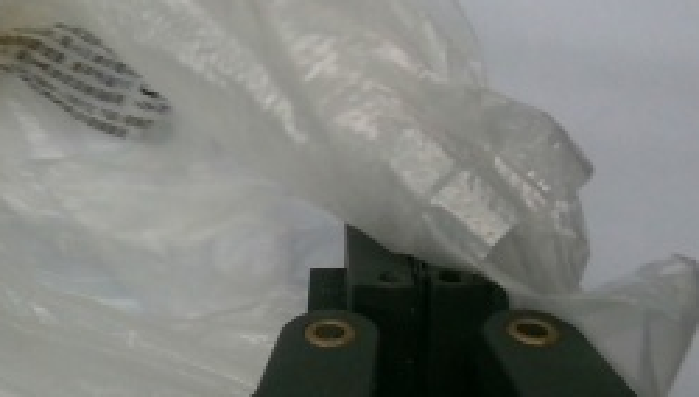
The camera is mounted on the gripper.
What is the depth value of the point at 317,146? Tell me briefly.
11.1 cm or so.

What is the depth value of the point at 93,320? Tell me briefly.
13.6 cm or so.

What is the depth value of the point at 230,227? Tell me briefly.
14.4 cm or so.

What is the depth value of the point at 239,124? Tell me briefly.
12.7 cm or so.

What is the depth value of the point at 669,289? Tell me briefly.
10.0 cm or so.

